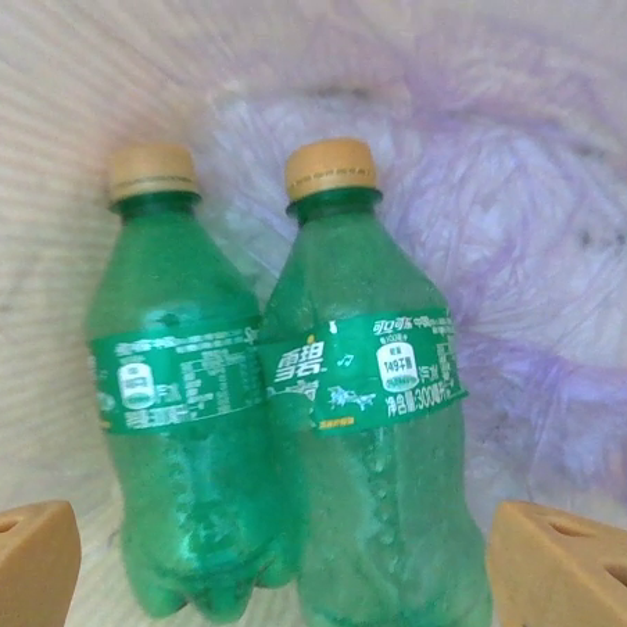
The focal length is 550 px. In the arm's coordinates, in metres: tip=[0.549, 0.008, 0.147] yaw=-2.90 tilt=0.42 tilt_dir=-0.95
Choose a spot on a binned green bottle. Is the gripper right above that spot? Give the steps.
Binned green bottle: pixel (357, 333)
Spot straight below the gripper: (321, 425)
Offset right in the image ≈ 0.010 m
Offset up in the image ≈ 0.027 m
Image right, in the arm's axes = (cos(yaw), sin(yaw)) = (cos(-2.90), sin(-2.90)) = (-0.971, -0.239)
Image up, in the arm's axes = (-sin(yaw), cos(yaw)) = (0.239, -0.971)
Move = offset right × image right + offset up × image up = 0.010 × (-0.971, -0.239) + 0.027 × (0.239, -0.971) = (-0.003, -0.029) m
New position = tip + move = (0.549, 0.008) + (-0.003, -0.029) = (0.546, -0.021) m
Distance to move = √((-0.003)² + (-0.029)²) = 0.029 m
Lined up (within 0.02 m)? 0.029 ≥ 0.02, so no
